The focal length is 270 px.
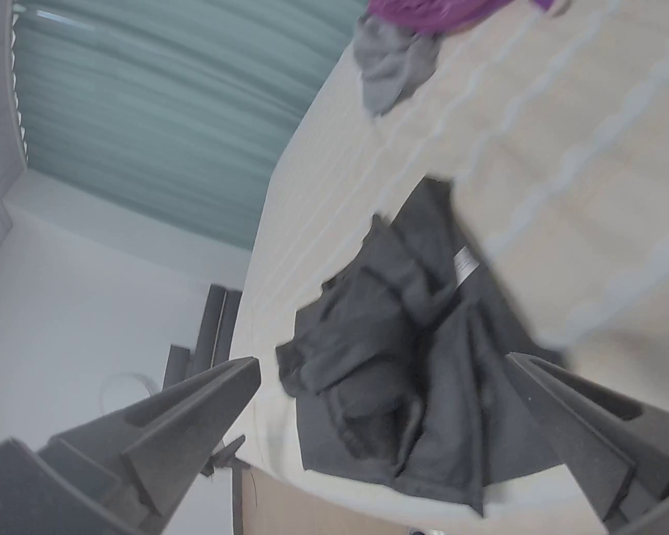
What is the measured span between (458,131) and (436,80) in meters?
0.117

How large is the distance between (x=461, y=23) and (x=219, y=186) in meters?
2.200

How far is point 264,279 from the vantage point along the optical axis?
2.705 ft

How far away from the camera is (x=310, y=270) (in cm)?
48.0

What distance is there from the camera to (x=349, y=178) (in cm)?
43.1

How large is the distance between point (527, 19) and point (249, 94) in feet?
5.616

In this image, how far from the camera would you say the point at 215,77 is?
134.5cm

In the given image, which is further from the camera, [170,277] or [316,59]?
[170,277]

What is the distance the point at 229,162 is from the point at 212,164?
0.143 metres

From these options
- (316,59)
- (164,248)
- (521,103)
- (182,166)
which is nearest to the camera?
(521,103)

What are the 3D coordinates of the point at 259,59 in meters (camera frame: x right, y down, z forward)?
(-0.479, -1.178, 1.261)

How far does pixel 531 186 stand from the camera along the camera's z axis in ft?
0.462

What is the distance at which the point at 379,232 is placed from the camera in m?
0.275

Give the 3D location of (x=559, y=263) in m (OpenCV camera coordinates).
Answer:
(0.124, 0.002, 0.117)

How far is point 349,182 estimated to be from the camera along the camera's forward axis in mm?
425

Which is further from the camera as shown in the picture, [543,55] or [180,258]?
[180,258]

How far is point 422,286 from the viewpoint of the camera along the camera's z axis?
19.1 centimetres

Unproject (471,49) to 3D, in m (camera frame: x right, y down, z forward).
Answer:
(0.150, -0.244, 0.215)

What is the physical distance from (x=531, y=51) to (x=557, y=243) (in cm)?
17.8

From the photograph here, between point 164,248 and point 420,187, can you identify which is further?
point 164,248

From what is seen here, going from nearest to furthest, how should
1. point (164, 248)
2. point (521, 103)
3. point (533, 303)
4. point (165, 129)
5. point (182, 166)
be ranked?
point (533, 303)
point (521, 103)
point (165, 129)
point (182, 166)
point (164, 248)

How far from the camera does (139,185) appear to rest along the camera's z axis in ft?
6.708

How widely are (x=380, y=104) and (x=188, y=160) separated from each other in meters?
2.009
